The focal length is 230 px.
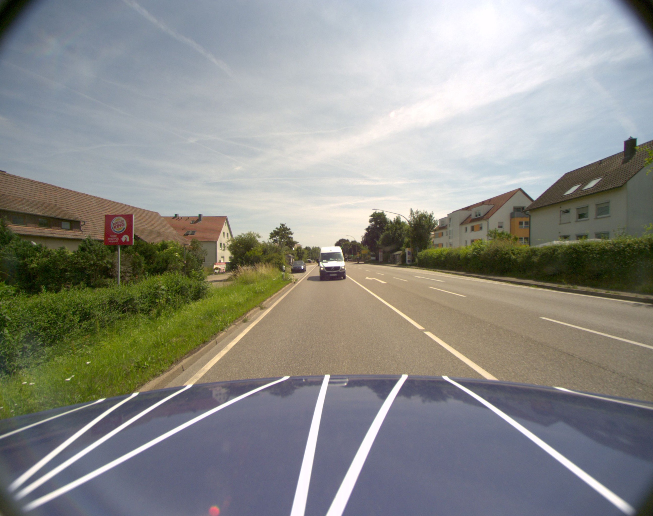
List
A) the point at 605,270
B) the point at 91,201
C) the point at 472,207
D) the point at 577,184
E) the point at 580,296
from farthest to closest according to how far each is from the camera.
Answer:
1. the point at 472,207
2. the point at 91,201
3. the point at 577,184
4. the point at 605,270
5. the point at 580,296

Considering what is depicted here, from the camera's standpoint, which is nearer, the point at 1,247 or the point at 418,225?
the point at 1,247

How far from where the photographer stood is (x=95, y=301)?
601cm

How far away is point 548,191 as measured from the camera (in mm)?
30082

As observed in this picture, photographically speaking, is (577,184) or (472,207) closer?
(577,184)

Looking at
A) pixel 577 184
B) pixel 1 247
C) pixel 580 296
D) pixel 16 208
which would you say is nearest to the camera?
pixel 580 296

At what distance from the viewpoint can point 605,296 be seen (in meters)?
7.62

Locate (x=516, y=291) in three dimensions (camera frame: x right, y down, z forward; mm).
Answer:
(8274, 1353, 10031)

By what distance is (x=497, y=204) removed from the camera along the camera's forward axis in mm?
42543

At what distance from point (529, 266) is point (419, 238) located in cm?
2660

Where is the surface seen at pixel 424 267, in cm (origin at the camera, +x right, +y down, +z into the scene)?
(1312, 98, 3108)

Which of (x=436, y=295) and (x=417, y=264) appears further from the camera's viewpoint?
(x=417, y=264)

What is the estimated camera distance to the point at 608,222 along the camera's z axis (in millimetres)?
21291

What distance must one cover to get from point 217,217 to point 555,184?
59.4 meters

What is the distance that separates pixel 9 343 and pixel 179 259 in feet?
75.3

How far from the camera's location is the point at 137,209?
34847 millimetres

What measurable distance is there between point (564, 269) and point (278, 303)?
12.8 metres

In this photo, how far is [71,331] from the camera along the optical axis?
16.9 ft

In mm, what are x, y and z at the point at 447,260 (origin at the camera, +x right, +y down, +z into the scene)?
(12815, -30, 24625)

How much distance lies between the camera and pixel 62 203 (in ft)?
78.3

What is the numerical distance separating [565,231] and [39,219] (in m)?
51.4

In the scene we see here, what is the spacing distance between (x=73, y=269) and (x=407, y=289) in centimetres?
2097

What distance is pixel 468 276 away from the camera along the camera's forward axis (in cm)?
1691
